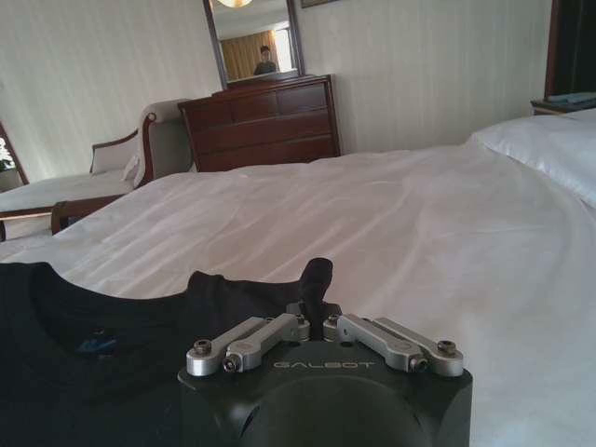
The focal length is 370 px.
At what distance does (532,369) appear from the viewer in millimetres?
306

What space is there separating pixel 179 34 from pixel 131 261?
9.523ft

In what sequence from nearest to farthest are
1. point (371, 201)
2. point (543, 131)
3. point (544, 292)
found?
point (544, 292), point (371, 201), point (543, 131)

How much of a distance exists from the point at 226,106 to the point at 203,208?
199.3cm

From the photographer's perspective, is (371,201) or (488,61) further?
(488,61)

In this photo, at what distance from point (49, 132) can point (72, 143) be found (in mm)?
241

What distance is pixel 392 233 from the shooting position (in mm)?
593

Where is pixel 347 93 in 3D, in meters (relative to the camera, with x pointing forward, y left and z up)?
(2.962, -0.439, 1.083)

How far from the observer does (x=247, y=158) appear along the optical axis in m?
2.797

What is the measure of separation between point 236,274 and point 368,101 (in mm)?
2729

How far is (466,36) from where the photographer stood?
2.684 metres

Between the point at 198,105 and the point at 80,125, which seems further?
the point at 80,125

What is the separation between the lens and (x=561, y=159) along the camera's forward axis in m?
0.701

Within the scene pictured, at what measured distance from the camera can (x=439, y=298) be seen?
0.413 metres

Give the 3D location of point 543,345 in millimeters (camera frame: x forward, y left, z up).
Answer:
(328, -226, -108)

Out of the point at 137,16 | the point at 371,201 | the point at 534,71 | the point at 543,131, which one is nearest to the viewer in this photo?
the point at 371,201

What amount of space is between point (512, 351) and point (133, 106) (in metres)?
3.582

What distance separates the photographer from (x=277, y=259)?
22.95 inches

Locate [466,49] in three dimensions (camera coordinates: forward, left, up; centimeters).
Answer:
(271.6, -129.4, 132.9)

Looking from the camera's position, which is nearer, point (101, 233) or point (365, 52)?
point (101, 233)

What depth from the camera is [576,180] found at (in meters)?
0.632

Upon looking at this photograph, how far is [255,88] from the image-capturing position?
103.32 inches

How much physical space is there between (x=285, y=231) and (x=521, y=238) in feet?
1.239
